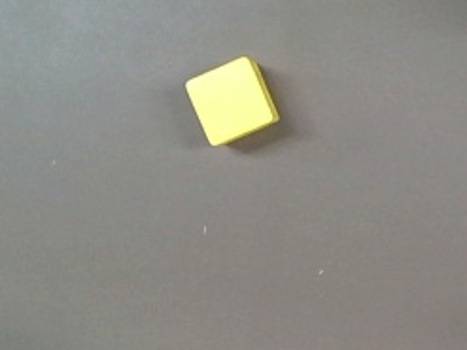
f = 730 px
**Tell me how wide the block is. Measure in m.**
0.051

